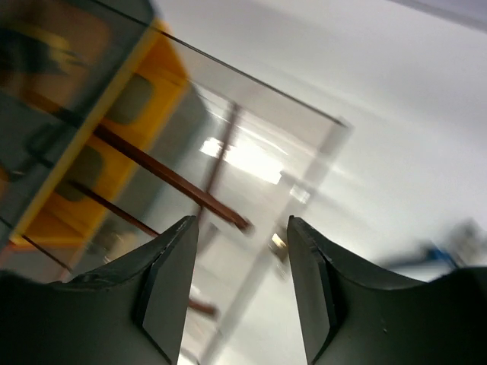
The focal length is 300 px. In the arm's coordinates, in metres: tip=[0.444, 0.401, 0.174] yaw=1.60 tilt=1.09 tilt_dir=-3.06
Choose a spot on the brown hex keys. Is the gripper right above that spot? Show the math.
Brown hex keys: pixel (171, 179)
Where the gripper would land: (259, 238)
Offset right in the image ≈ -0.059 m
Offset up in the image ≈ 0.039 m
Image right, in the arm's axes = (cos(yaw), sin(yaw)) = (cos(1.60), sin(1.60)) = (-0.029, 1.000)
Image up, in the arm's axes = (-sin(yaw), cos(yaw)) = (-1.000, -0.029)
Move = offset right × image right + offset up × image up = -0.059 × (-0.029, 1.000) + 0.039 × (-1.000, -0.029) = (-0.037, -0.060) m
Target = tip + move = (0.444, 0.401) + (-0.037, -0.060) = (0.407, 0.341) m
Distance to move = √((-0.037)² + (-0.060)²) = 0.070 m
Lined up (within 0.02 m)? 0.070 ≥ 0.02, so no
